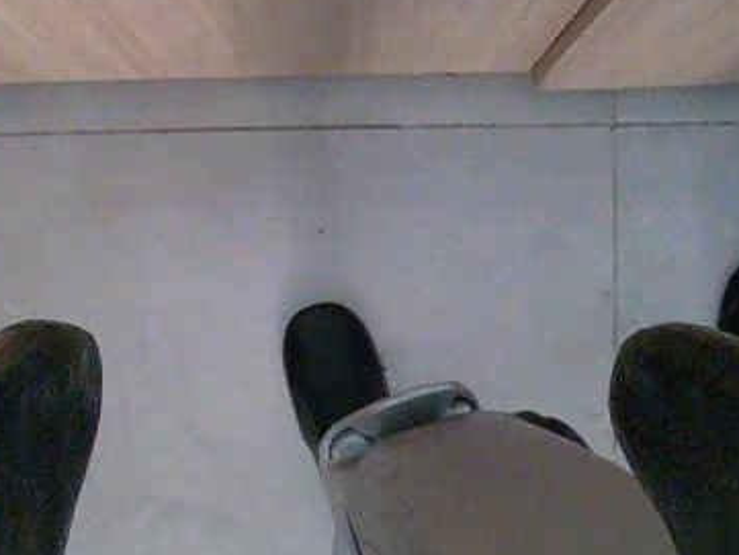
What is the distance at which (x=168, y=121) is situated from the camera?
24.68 inches

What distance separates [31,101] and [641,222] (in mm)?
473

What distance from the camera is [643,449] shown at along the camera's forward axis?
0.098m

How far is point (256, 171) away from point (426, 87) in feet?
0.468

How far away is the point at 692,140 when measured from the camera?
2.122ft

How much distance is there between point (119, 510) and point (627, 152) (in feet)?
1.557

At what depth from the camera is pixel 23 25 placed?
46.3 cm

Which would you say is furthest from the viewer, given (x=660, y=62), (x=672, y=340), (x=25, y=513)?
(x=660, y=62)

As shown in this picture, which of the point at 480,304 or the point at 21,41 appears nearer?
the point at 21,41

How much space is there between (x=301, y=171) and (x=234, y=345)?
0.142 m

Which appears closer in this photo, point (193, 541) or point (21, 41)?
point (21, 41)

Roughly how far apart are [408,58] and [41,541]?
20.55 inches

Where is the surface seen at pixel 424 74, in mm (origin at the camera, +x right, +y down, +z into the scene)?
(41, -151, 635)

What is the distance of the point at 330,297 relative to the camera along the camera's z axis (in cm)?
63.7

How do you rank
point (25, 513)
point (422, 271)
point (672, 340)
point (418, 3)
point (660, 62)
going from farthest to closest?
point (422, 271)
point (660, 62)
point (418, 3)
point (672, 340)
point (25, 513)

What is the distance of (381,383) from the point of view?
62.4 cm

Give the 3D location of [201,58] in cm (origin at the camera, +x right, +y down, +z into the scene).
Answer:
(-11.1, -14.4, 54.8)

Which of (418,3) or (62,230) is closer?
(418,3)

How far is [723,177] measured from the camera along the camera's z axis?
0.648 metres

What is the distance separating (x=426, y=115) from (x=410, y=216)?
0.251ft

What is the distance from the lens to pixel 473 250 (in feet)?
2.102

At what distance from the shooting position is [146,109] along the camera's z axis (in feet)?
2.053

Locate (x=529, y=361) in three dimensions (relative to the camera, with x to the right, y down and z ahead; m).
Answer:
(0.120, 0.065, 0.644)
